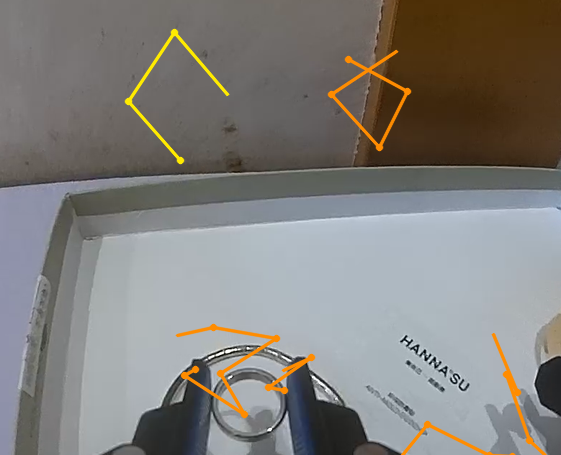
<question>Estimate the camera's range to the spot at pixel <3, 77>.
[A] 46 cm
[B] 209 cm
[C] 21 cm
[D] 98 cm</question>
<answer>C</answer>
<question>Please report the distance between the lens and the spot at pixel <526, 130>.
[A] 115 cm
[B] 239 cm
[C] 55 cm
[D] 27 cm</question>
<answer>D</answer>
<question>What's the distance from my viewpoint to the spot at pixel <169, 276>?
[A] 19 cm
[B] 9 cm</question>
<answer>A</answer>
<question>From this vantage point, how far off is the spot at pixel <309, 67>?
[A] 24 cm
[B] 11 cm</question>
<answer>A</answer>
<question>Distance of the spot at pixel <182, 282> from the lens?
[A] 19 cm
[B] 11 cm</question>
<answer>A</answer>
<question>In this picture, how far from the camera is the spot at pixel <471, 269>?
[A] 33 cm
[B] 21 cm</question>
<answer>B</answer>
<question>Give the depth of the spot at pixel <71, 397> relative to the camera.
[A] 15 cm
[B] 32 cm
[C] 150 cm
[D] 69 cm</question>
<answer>A</answer>
